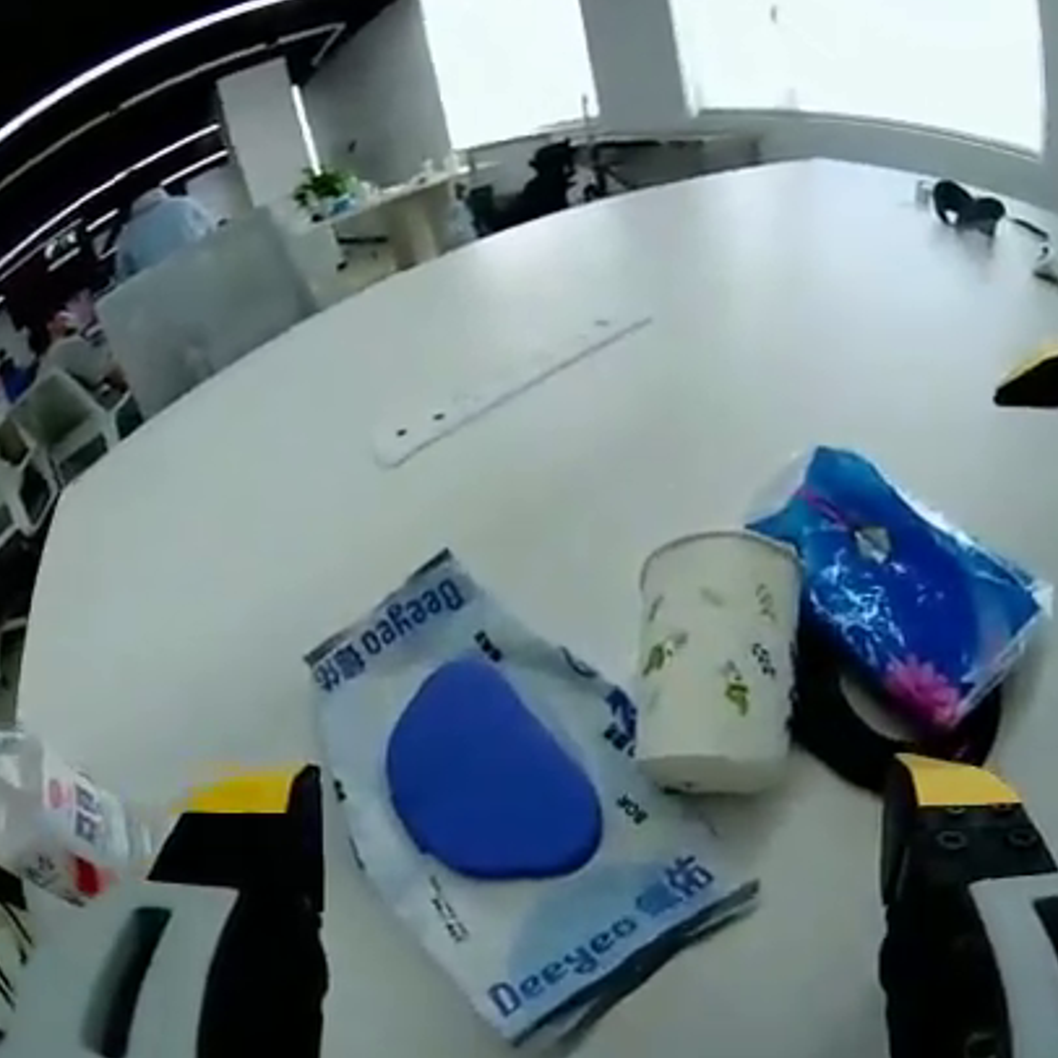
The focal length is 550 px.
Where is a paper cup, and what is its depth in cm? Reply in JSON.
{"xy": [720, 587], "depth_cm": 18.3}
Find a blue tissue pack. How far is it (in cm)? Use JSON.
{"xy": [915, 600], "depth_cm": 20.3}
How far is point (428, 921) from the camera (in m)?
0.162
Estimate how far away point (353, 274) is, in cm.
402.8
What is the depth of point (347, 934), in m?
0.169
